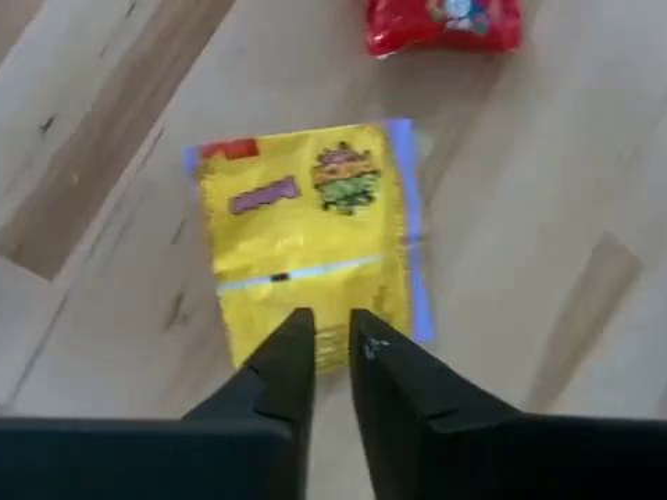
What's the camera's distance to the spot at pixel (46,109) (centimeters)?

About 12.7 centimeters.

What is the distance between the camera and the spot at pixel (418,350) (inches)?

It's 3.2 inches away.

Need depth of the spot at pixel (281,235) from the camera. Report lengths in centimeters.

14.7 centimeters.

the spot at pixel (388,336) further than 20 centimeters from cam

no

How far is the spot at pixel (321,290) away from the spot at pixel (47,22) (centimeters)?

Around 11.7 centimeters.

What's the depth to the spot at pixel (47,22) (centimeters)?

I'd say 12.5 centimeters.

